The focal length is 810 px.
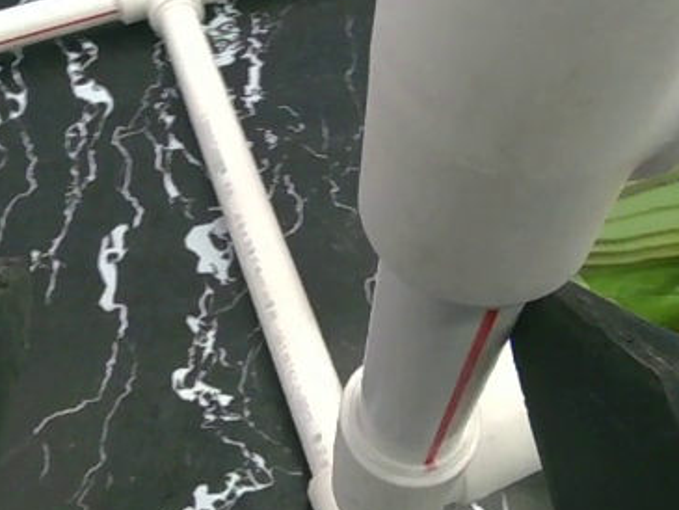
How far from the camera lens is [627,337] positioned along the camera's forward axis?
4.26 inches

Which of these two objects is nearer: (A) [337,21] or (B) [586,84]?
(B) [586,84]

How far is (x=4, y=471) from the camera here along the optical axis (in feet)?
1.188

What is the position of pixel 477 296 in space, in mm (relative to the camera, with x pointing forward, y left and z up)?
(136, -22, -7)

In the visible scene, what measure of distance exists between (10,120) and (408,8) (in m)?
0.429

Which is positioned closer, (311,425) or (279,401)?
(311,425)

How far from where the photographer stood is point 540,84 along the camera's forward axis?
3.83 inches

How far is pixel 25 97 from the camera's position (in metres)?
0.481

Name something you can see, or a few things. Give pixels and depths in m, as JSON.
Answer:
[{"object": "white PVC pipe rig", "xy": [545, 105], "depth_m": 0.100}]

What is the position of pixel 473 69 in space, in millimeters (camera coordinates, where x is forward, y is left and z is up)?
(99, -16, 23)

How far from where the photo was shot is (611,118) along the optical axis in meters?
0.103

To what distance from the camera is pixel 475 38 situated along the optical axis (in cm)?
9.5

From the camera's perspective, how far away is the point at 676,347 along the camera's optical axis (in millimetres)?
107

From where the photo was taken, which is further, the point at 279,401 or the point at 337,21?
the point at 337,21

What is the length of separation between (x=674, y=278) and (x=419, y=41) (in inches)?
11.47

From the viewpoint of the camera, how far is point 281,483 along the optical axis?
14.26 inches

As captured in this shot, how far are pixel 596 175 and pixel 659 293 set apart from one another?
0.269 metres

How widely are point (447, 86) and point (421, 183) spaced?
2.0 cm
